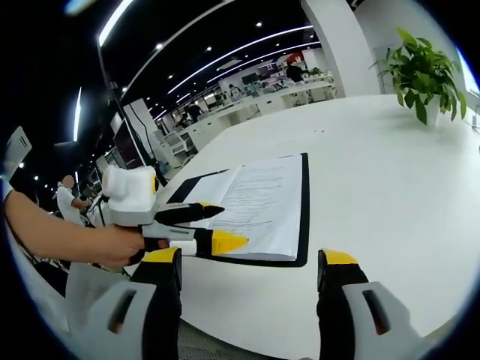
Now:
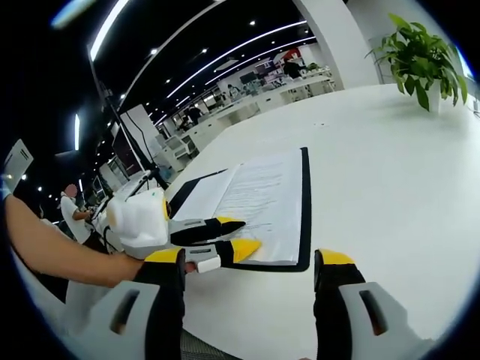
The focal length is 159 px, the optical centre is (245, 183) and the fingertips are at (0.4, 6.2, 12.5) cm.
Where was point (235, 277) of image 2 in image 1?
[235, 271]
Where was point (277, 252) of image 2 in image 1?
[276, 248]
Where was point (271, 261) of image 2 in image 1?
[270, 256]
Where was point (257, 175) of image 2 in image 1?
[258, 177]
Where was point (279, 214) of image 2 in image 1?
[279, 214]
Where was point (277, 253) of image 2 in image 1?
[276, 249]
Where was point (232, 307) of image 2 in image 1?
[231, 299]
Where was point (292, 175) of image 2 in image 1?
[292, 178]
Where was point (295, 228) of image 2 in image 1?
[294, 227]
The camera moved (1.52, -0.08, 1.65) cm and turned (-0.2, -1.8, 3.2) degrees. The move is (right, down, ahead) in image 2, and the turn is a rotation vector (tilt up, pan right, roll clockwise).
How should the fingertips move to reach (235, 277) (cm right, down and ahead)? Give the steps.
In image 1: (235, 271)
Lens distortion: too large to triangulate
Depth ~ 20.1 cm
Right of the camera ~ -1.6 cm
Down from the camera ~ 13.8 cm
Offset = (right, down, depth) - fingertips = (-1.6, 13.8, 20.1) - (0.4, 6.2, 12.5) = (-2.0, 7.6, 7.6) cm
Is that point where the fingertips would close? no
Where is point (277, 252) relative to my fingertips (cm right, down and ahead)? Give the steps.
In image 1: (276, 248)
Lens distortion: small
Corrected for the turn = (276, 248) rotated by (0.2, 1.8, -3.2) degrees = (285, 246)
Disparity in x = 285 - 277 = 8 px, too small to triangulate
Depth ~ 19.4 cm
Right of the camera ~ 4.2 cm
Down from the camera ~ 9.3 cm
Offset = (right, down, depth) - fingertips = (4.2, 9.3, 19.4) - (0.4, 6.2, 12.5) = (3.8, 3.1, 6.9) cm
Is that point where the fingertips would close? no
